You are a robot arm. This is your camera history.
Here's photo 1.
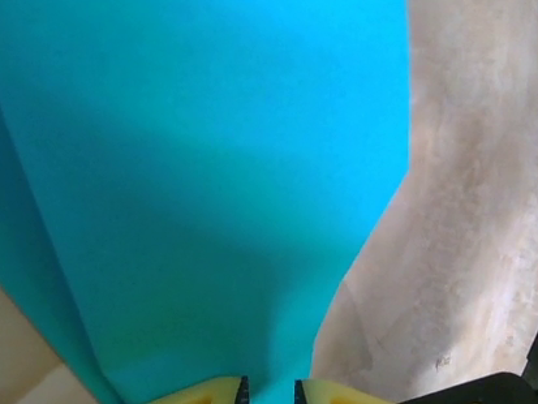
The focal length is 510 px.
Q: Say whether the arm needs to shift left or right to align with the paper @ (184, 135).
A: left
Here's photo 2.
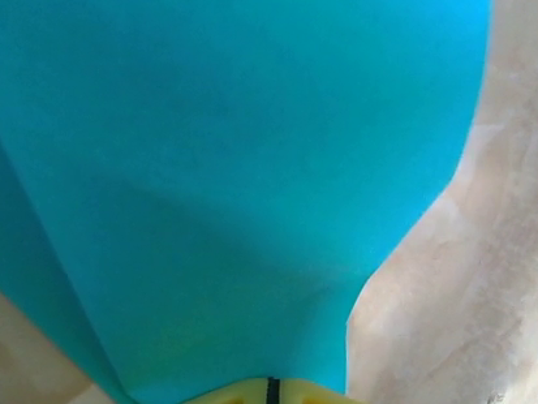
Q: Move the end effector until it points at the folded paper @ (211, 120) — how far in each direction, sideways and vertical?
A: 9 mm to the left / 52 mm up
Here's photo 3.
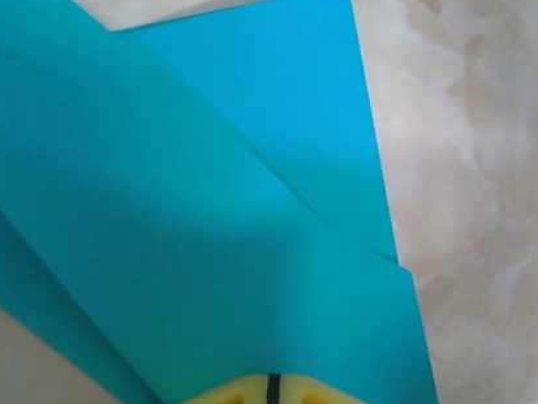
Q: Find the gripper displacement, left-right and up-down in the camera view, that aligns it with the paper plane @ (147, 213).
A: 19 mm to the left / 39 mm up
